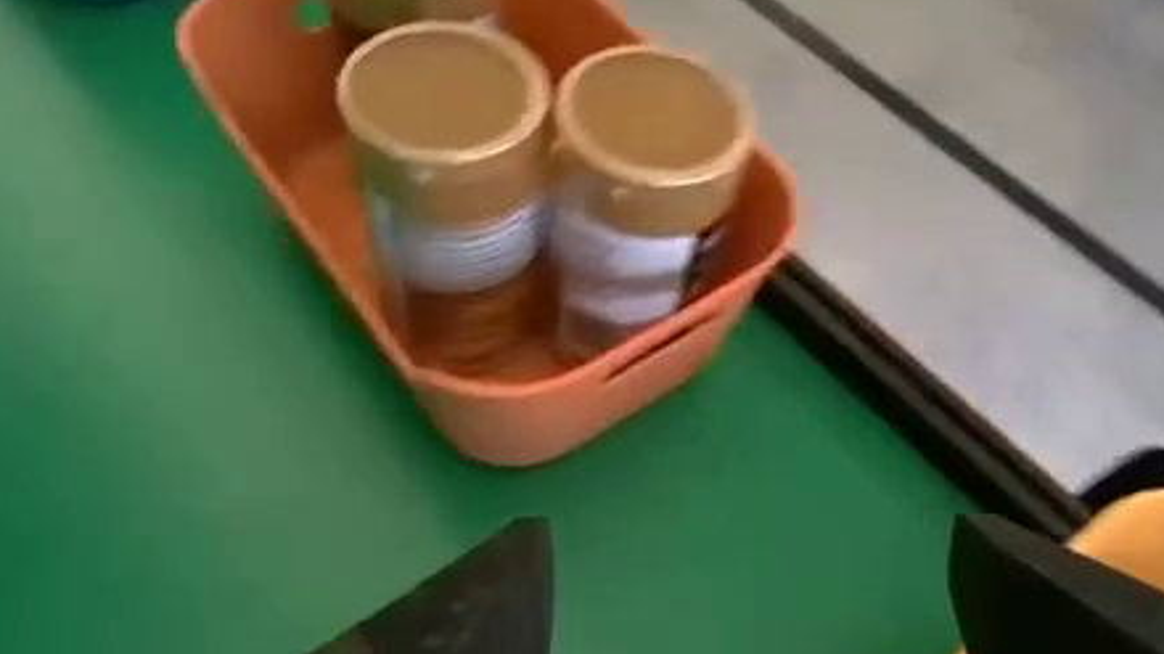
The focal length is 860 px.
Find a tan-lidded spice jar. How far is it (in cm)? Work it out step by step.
Location: (443, 83)
Edge pixels: (366, 197), (543, 197)
Span in the image = 543 - 366 = 177 px
Physical span ≈ 5.2 cm
Depth = focal length * physical span / span in the image = 860 * 5.2 / 177 = 25.3 cm
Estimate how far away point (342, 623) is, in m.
0.281
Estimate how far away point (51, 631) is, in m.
0.266
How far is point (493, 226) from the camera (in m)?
0.263
